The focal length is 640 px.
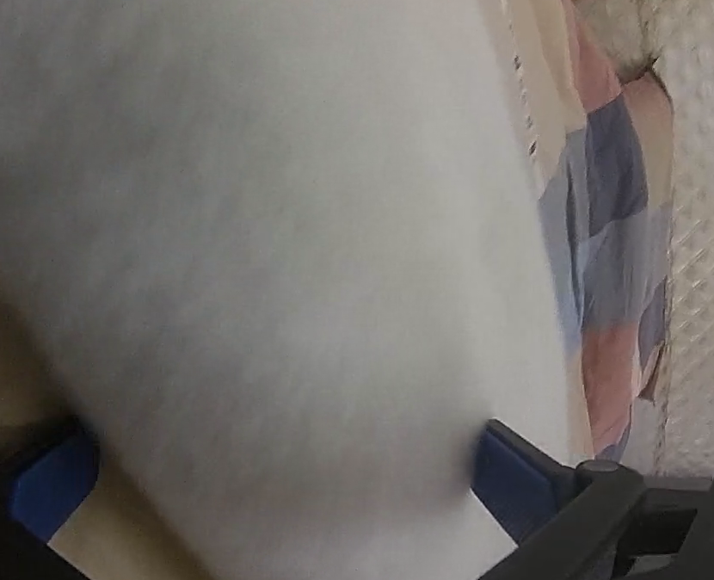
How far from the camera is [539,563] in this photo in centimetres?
7.3

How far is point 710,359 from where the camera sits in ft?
4.173

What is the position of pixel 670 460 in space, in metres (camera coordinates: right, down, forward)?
(0.791, 0.422, 1.435)

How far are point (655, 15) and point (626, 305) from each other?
0.519m

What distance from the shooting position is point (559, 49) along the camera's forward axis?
716mm

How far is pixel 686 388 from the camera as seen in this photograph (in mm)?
1324

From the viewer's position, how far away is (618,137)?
2.761ft

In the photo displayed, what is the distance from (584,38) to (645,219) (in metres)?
0.281

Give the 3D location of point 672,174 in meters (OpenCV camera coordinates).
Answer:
(0.589, -0.209, 1.080)

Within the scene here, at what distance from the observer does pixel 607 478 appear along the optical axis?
95 mm

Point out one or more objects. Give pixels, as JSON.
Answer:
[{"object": "thick white fleece garment", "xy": [200, 151]}]

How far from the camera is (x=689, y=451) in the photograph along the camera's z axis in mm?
1402

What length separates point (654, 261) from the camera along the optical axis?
1.099 metres
